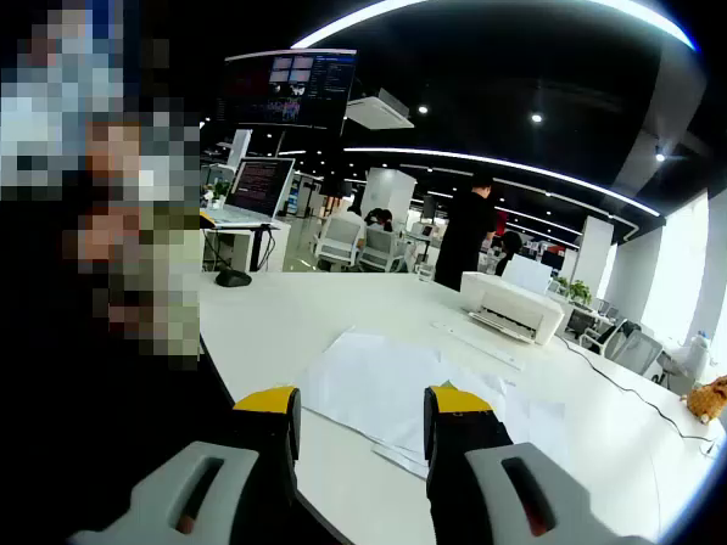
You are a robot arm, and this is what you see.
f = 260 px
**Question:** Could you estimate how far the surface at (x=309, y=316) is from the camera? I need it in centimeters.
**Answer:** 56.7 centimeters, roughly.

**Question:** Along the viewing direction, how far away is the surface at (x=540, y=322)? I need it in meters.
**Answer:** About 0.734 meters from the camera.

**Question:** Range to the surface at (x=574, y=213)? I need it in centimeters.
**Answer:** Around 428.5 centimeters.

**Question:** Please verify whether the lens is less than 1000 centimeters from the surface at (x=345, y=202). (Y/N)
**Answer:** Y.

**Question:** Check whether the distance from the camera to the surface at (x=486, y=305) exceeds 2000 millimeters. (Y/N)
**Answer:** N.

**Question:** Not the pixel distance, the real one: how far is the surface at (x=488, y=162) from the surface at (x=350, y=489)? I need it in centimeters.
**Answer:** Somewhere around 517.3 centimeters.

